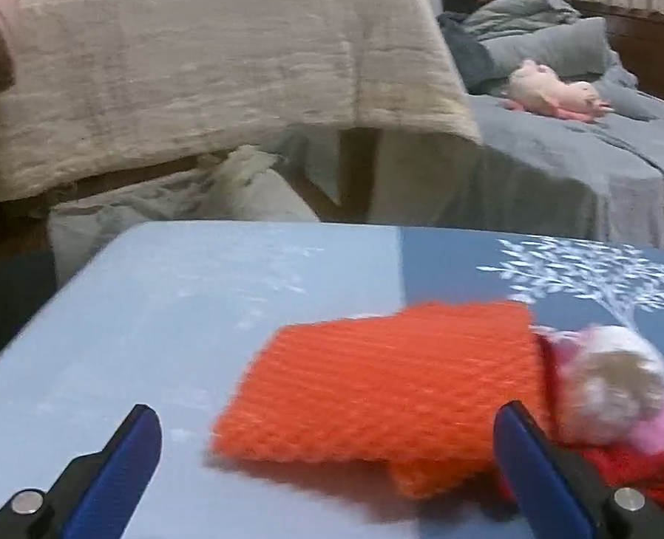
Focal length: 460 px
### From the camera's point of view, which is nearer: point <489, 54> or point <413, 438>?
point <413, 438>

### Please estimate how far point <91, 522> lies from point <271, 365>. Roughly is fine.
about 16 cm

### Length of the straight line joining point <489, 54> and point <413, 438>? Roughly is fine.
about 169 cm

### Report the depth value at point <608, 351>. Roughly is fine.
about 16 cm

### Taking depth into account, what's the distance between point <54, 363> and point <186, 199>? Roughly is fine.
about 159 cm

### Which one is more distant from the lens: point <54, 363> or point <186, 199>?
point <186, 199>

